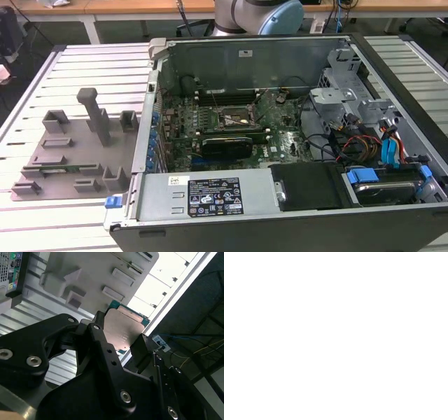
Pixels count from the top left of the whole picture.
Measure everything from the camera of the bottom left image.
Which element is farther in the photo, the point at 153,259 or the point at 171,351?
the point at 171,351

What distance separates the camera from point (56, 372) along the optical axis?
0.52m

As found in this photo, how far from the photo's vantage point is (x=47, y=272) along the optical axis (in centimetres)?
33.1

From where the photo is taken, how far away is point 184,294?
113.9 cm

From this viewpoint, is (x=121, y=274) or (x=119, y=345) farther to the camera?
(x=121, y=274)

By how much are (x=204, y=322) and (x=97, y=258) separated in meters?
1.29

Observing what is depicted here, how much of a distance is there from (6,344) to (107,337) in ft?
0.33

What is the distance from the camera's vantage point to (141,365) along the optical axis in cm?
13.0

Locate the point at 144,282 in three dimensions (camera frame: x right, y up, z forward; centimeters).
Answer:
(8.1, 13.0, 34.2)

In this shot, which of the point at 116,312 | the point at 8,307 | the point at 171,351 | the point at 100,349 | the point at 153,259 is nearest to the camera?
the point at 100,349

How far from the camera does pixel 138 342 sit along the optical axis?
15.0 cm

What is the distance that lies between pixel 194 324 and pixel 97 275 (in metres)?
1.25

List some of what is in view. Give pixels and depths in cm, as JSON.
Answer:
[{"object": "fixture plate", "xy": [102, 270], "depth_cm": 32.5}, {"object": "cpu", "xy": [123, 330], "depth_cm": 15.0}]

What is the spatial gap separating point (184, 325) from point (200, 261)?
1094mm

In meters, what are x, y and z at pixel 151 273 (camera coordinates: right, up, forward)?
(0.095, 0.148, 0.331)

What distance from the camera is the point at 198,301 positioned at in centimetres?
117.2

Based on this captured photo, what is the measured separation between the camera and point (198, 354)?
1.45m

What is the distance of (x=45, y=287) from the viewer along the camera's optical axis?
1.033 ft
